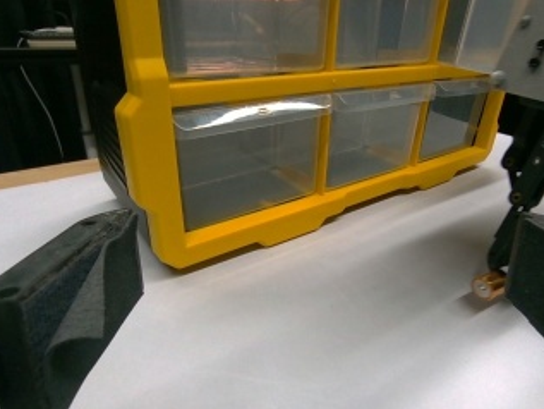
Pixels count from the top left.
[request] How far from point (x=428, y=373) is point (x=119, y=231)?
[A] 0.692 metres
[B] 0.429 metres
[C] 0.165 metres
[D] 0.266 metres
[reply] C
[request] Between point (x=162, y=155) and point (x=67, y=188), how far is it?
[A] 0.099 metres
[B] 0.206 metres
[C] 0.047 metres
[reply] B
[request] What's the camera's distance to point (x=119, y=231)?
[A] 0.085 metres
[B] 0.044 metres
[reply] A
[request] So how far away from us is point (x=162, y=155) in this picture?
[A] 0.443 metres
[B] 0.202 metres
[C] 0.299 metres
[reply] B
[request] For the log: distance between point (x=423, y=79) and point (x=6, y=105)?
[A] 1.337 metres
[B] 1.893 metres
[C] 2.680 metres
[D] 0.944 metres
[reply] A
